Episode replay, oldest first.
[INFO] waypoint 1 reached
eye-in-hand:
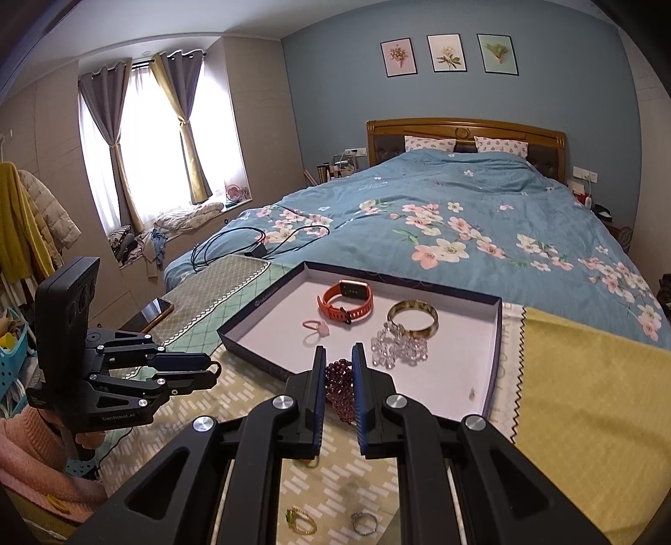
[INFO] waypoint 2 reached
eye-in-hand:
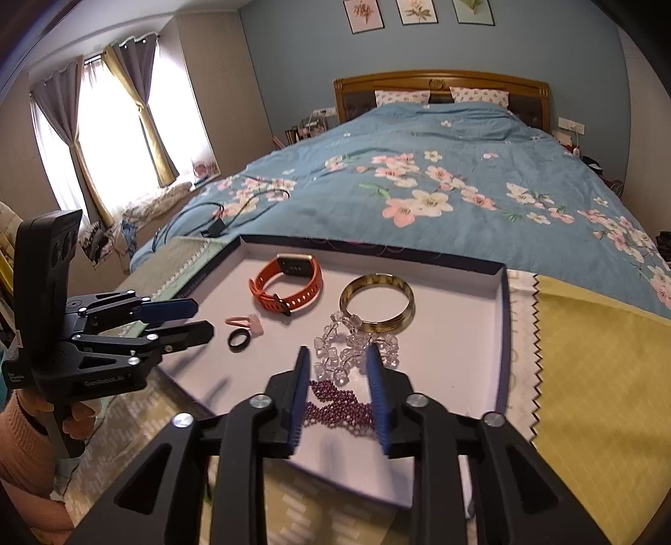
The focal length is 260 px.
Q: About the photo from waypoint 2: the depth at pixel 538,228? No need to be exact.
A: 38 centimetres
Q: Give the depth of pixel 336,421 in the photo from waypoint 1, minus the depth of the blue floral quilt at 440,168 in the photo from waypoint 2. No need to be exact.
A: -42 centimetres
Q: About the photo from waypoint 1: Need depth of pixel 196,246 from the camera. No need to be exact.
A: 102 centimetres
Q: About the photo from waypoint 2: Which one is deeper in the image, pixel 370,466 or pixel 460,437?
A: Pixel 370,466
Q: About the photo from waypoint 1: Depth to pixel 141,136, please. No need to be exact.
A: 153 centimetres
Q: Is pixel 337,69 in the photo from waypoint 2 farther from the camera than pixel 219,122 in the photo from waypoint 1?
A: No
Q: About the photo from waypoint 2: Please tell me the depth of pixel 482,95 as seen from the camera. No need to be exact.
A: 116 centimetres
